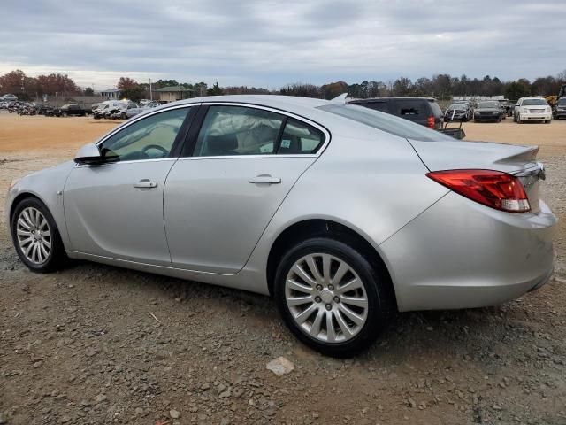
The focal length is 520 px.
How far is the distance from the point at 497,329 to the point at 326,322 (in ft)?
4.17

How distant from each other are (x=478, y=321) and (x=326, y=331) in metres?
1.22

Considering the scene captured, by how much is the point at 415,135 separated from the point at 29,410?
285 cm

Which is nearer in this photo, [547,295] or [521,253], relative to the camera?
[521,253]

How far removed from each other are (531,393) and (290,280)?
4.85 feet

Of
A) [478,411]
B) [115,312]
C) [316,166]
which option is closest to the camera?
[478,411]

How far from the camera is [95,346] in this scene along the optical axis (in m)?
3.38

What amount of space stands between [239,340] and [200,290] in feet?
3.00

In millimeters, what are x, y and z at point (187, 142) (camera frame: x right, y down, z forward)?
(-701, -518, 3807)

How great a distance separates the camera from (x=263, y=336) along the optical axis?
3.52m

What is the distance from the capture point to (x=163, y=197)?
3738mm

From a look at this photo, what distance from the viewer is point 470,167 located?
9.33ft

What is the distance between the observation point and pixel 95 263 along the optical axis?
4875 mm

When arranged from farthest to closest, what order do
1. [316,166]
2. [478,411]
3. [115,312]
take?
[115,312] → [316,166] → [478,411]

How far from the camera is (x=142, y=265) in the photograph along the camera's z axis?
4.03m

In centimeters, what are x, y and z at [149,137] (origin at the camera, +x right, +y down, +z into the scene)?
(-106, -60, 412)

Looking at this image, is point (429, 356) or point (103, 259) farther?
point (103, 259)

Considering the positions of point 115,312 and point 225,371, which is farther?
point 115,312

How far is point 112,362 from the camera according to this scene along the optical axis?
3.18 m

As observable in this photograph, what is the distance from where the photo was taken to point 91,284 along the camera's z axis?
14.5ft

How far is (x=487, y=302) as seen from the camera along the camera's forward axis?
286 cm

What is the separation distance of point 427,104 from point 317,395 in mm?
11578

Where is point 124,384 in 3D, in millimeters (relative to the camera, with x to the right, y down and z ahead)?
(-909, 985, 2957)
